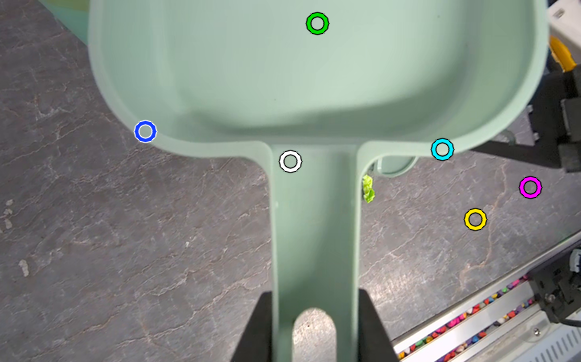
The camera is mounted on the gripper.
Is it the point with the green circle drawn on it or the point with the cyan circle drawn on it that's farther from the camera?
Measured from the camera, the farther of the point with the green circle drawn on it and the point with the cyan circle drawn on it is the point with the green circle drawn on it.

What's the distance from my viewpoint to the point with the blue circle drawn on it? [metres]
From the viewpoint of this photo, the point with the blue circle drawn on it is 0.082 metres away.

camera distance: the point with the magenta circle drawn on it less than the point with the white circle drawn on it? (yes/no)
No.

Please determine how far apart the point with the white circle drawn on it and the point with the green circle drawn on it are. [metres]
The distance from the point with the white circle drawn on it to the point with the green circle drawn on it is 0.062 metres.

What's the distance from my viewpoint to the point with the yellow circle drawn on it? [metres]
From the viewpoint of this photo, the point with the yellow circle drawn on it is 0.392 metres away.

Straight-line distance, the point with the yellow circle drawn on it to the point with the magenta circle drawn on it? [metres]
The segment joining the point with the yellow circle drawn on it and the point with the magenta circle drawn on it has a length of 0.120 metres.

